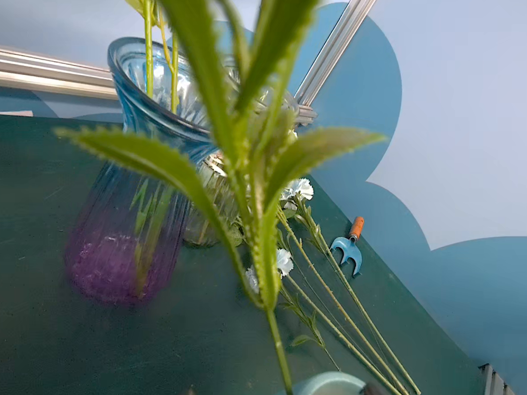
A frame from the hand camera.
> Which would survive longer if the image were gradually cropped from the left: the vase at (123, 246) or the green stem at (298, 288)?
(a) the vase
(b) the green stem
b
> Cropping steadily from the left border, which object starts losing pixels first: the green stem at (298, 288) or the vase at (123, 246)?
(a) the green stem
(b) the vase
b
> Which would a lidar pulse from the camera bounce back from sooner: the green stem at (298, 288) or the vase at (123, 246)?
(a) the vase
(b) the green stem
a
